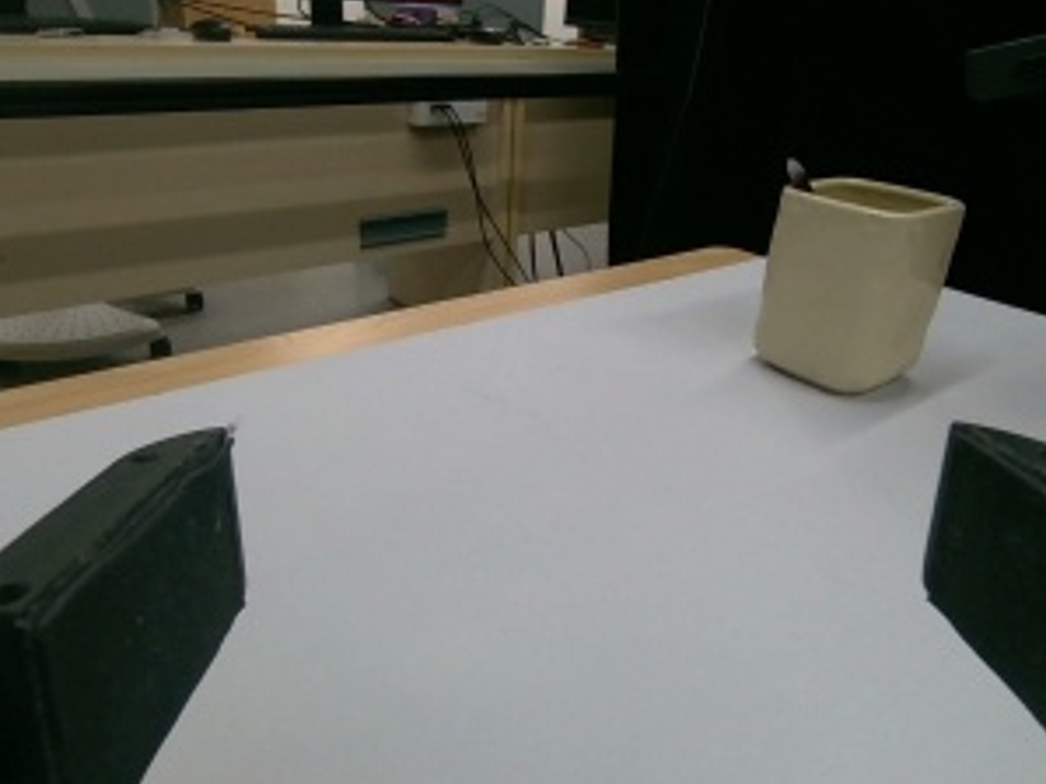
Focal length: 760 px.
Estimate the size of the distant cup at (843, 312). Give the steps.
Real size ≈ 13.1 cm
Endpoints: (825, 387), (876, 183)
Size in pixels = sqrt((876 - 825)^2 + (387 - 183)^2) = 210 px
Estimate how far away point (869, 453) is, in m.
0.39
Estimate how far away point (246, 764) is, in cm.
21.6
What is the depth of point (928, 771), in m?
0.22
